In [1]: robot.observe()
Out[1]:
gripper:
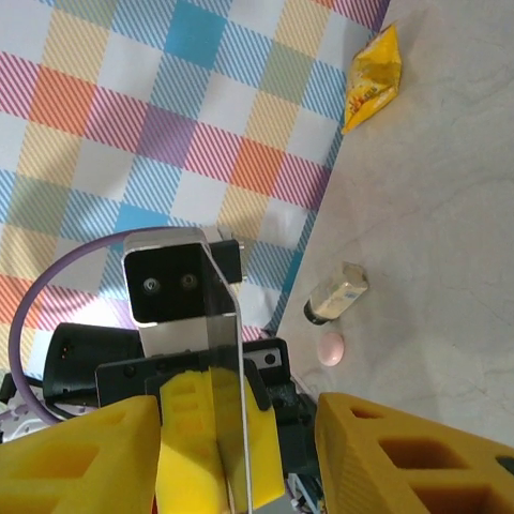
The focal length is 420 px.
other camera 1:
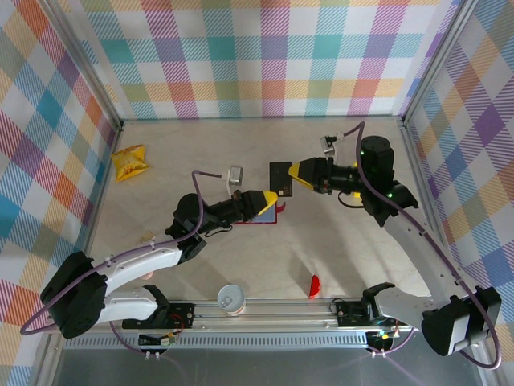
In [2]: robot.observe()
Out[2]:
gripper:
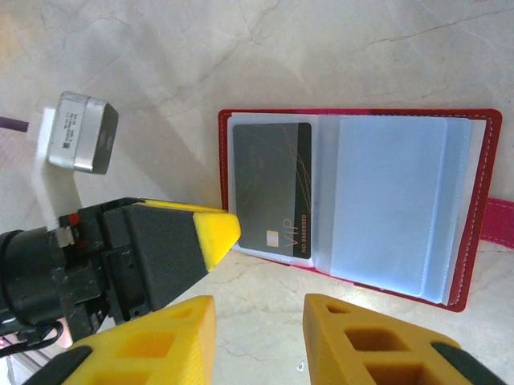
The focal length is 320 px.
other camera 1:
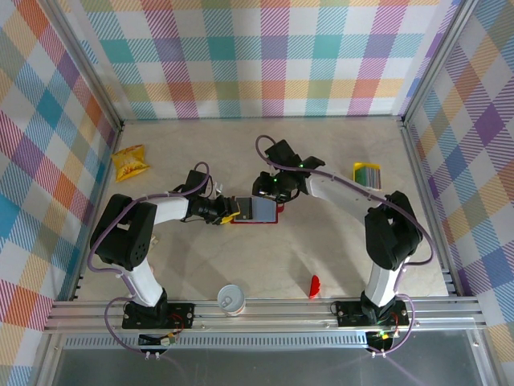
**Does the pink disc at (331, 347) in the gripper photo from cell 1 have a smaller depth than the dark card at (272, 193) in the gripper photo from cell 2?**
no

